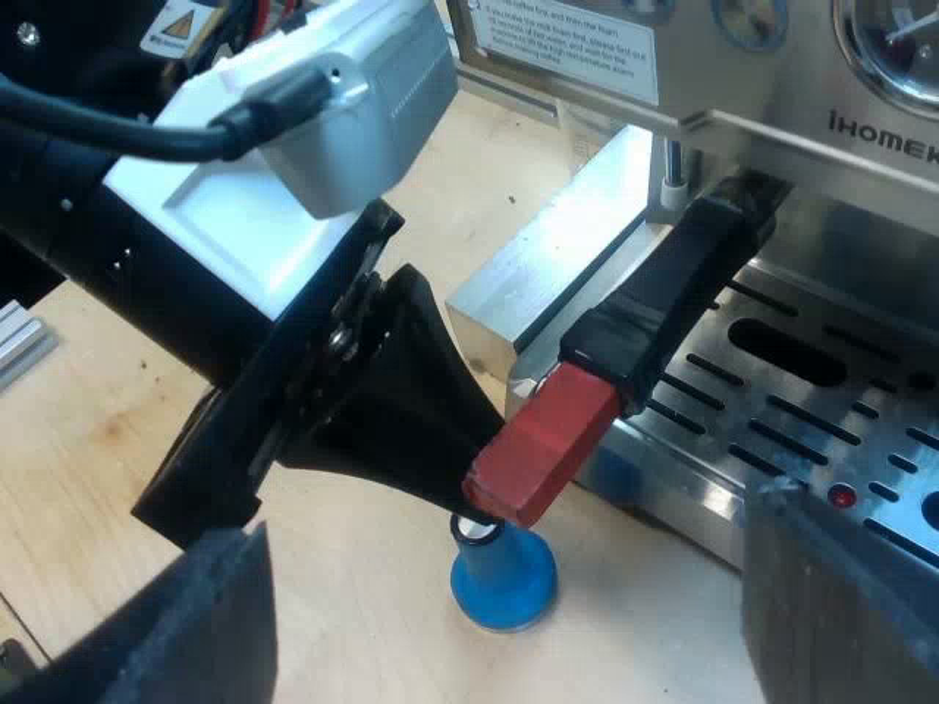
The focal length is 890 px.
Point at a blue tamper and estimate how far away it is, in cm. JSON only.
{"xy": [503, 575], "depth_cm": 40.1}
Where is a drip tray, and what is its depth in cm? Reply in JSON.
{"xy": [822, 396], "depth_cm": 39.8}
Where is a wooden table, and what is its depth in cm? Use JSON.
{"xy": [119, 426], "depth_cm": 54.6}
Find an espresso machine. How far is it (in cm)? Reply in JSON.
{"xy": [866, 134], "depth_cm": 21.7}
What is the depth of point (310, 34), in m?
0.188
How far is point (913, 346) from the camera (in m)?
0.404
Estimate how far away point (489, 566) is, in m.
0.391
